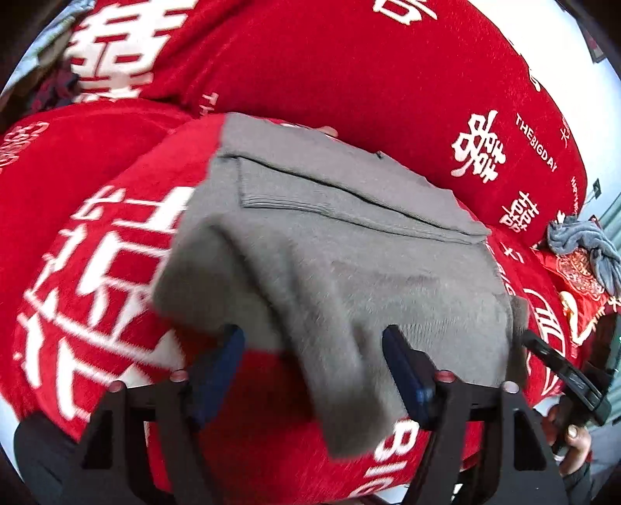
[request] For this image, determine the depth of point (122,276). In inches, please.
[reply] 4.7 inches.
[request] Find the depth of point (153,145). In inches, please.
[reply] 10.2 inches.
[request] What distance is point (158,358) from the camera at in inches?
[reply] 4.2 inches.
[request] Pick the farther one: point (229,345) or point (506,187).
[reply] Point (506,187).
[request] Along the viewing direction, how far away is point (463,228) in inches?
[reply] 11.8 inches.
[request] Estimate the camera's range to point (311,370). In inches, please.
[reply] 4.5 inches.
